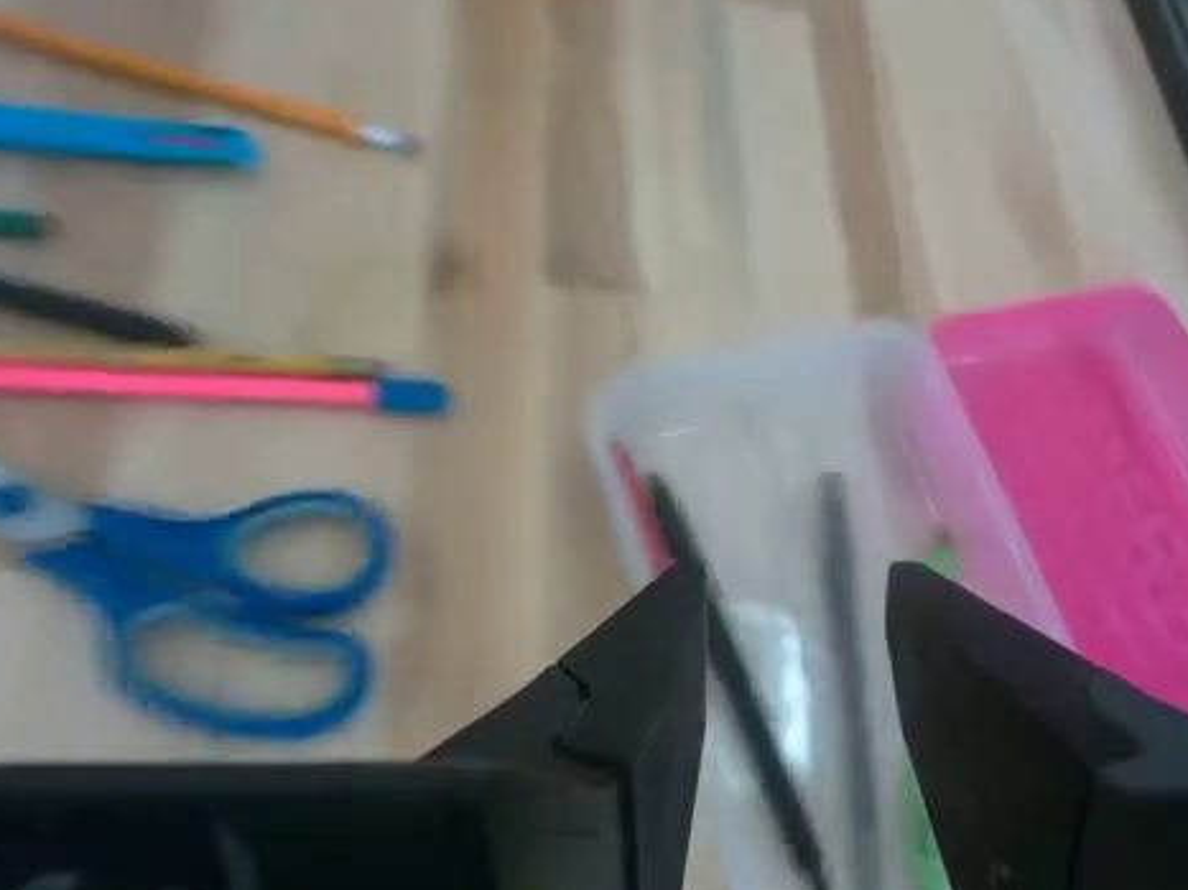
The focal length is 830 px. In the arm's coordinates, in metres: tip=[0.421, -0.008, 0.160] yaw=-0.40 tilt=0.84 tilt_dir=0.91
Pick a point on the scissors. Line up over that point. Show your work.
Scissors: at (144, 559)
Spot straight below the gripper: (603, 739)
Gap right in the image: about -0.138 m
Gap up in the image: about 0.044 m
Image right, in the arm's axes = (cos(yaw), sin(yaw)) = (cos(-0.40), sin(-0.40)) = (0.921, -0.389)
Image up, in the arm's axes = (-sin(yaw), cos(yaw)) = (0.389, 0.921)
Move = gap right * image right + gap up * image up = -0.138 * (0.921, -0.389) + 0.044 * (0.389, 0.921) = (-0.110, 0.094) m
Target = tip + move = (0.421, -0.008) + (-0.110, 0.094) = (0.311, 0.086) m
Distance to move = sqrt((-0.110)^2 + 0.094^2) = 0.145 m
Lined up already (within 0.02 m)? 0.145 >= 0.02, so no
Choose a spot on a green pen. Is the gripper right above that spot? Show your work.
Green pen: at (19, 225)
Spot straight below the gripper: (603, 739)
Gap right in the image: about -0.205 m
Gap up in the image: about 0.153 m
Image right, in the arm's axes = (cos(yaw), sin(yaw)) = (cos(-0.40), sin(-0.40)) = (0.921, -0.389)
Image up, in the arm's axes = (-sin(yaw), cos(yaw)) = (0.389, 0.921)
Move = gap right * image right + gap up * image up = -0.205 * (0.921, -0.389) + 0.153 * (0.389, 0.921) = (-0.129, 0.221) m
Target = tip + move = (0.421, -0.008) + (-0.129, 0.221) = (0.292, 0.213) m
Distance to move = sqrt((-0.129)^2 + 0.221^2) = 0.256 m
Lined up (within 0.02 m)? 0.256 >= 0.02, so no
